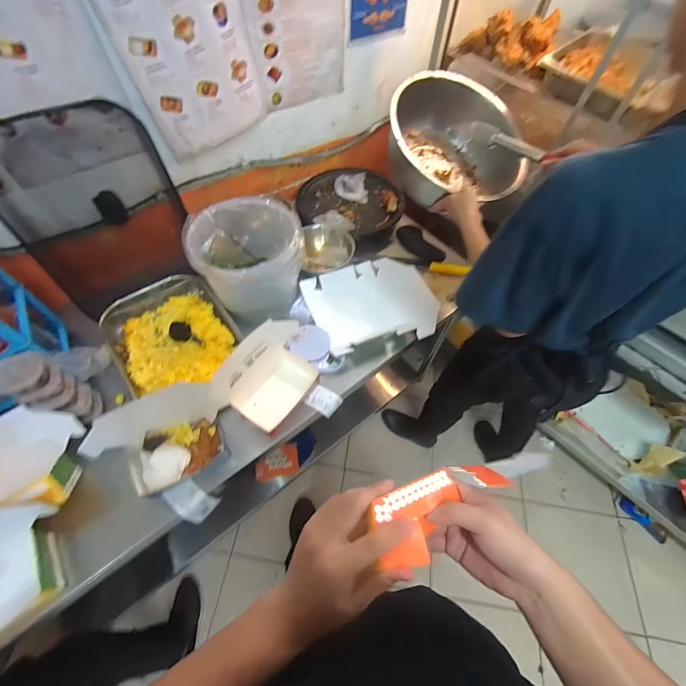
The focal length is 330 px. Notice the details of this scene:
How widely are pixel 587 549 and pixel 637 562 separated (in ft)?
0.625

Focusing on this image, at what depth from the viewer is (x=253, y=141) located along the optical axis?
99.0cm

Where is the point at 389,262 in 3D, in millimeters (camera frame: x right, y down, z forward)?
(141, -245, 1016)

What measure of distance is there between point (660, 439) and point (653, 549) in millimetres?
475

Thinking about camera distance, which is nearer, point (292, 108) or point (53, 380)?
point (53, 380)

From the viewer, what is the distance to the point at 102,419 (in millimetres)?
622

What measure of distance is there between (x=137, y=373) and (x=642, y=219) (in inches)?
37.85

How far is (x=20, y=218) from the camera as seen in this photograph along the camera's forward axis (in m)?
0.773

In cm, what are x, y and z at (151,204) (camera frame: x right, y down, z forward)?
(-54.8, -39.7, 95.6)

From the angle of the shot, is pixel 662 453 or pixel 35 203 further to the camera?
pixel 662 453

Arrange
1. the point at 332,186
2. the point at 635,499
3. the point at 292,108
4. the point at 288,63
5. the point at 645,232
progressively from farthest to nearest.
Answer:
the point at 635,499
the point at 332,186
the point at 292,108
the point at 288,63
the point at 645,232

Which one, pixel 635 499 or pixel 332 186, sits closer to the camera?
pixel 332 186

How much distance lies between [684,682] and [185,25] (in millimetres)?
2467

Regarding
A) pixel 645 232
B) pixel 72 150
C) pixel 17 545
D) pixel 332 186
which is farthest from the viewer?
pixel 332 186

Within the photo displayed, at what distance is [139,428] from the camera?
0.681 m

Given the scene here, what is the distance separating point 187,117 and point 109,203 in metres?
0.309

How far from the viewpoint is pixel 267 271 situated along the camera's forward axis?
0.742 m

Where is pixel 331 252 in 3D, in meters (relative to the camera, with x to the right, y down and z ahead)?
(-0.034, -0.269, 0.996)

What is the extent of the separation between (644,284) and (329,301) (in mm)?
667

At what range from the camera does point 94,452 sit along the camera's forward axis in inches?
25.28

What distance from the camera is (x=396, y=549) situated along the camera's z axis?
32.6 cm

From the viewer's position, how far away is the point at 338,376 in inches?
35.43

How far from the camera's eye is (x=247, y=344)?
2.313 ft
